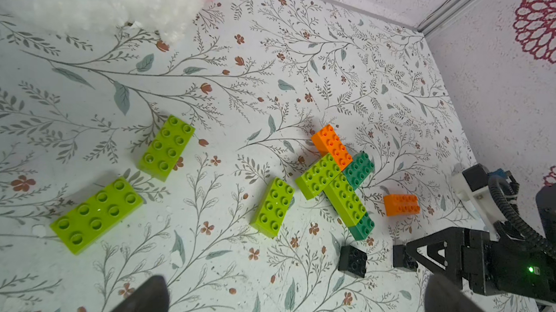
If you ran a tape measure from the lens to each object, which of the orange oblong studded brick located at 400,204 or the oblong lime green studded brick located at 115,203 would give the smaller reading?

The oblong lime green studded brick

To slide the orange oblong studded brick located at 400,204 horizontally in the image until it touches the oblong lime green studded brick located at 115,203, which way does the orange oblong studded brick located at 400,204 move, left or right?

Left

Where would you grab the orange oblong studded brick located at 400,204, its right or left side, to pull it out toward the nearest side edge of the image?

Right

